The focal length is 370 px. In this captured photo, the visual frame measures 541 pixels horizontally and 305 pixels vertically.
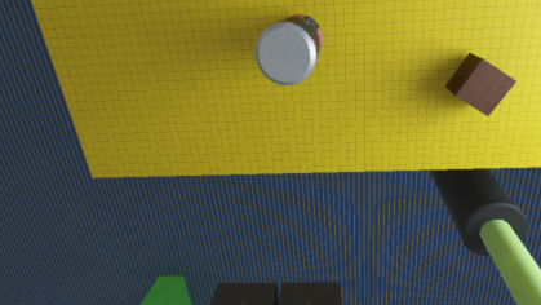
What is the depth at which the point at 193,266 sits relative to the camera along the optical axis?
1.663 metres

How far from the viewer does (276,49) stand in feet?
1.069

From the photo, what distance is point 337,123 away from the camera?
479mm

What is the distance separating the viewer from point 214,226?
1.560 metres

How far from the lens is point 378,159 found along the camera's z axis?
48.8cm

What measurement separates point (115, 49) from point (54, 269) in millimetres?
1635

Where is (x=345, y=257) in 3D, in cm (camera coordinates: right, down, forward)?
(31.7, 43.9, 151.1)

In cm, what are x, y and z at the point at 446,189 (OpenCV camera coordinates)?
(28.7, 6.0, 57.2)

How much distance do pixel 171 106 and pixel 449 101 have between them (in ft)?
1.167

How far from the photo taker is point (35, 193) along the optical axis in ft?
5.384

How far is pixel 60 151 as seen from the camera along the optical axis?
154.2 cm

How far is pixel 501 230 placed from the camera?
1.456 feet

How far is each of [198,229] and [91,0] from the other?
120.8cm
